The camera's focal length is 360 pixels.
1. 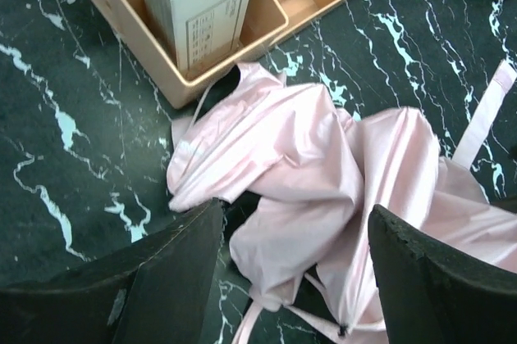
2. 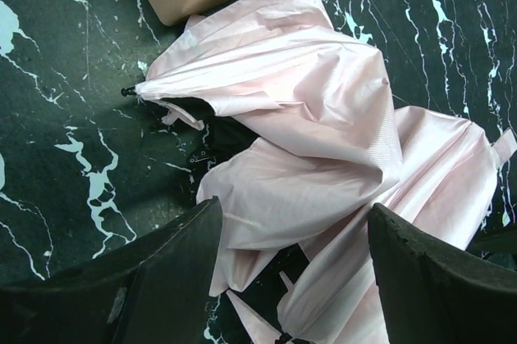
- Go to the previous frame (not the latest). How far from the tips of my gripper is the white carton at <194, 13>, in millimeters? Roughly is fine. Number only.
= 124
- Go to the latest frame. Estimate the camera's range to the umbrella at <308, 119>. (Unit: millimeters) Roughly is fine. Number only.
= 183
